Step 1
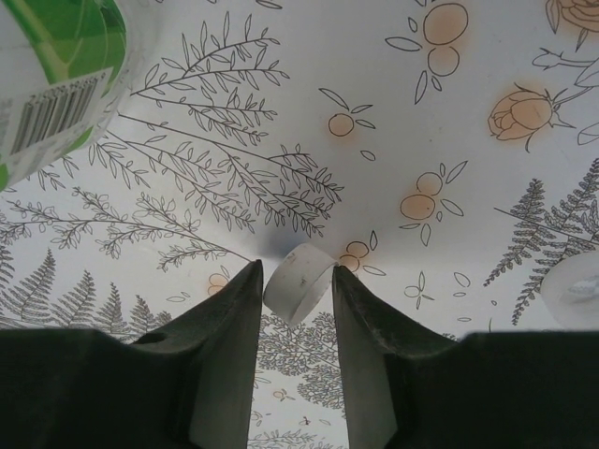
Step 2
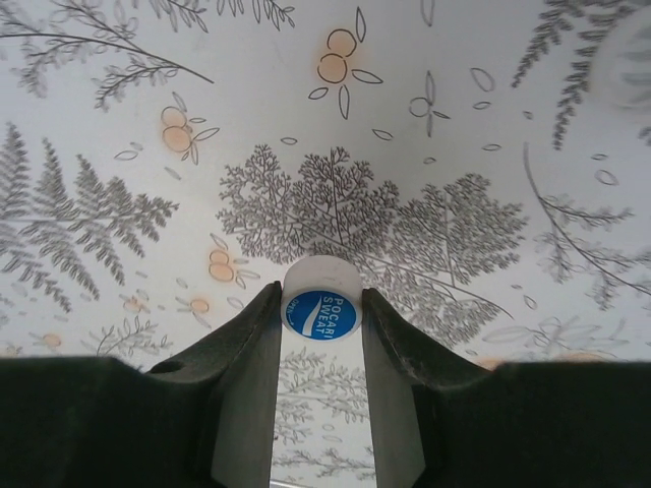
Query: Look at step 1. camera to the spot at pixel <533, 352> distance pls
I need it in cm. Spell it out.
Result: Three centimetres
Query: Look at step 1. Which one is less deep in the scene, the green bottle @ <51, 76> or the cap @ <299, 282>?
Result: The green bottle
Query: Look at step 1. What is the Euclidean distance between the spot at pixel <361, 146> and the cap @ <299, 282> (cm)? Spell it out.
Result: Five centimetres
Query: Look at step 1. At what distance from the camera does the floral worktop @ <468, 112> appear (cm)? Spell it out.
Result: Twelve centimetres
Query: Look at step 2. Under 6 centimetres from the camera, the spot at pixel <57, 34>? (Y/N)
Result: N
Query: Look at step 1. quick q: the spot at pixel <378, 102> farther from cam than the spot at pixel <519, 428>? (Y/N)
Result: Y
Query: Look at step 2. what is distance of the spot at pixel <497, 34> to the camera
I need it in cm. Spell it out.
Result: Twelve centimetres
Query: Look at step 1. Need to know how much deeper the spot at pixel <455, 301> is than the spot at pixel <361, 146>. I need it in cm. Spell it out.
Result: Three centimetres
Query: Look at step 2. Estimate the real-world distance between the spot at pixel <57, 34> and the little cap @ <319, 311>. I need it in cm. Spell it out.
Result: Thirteen centimetres
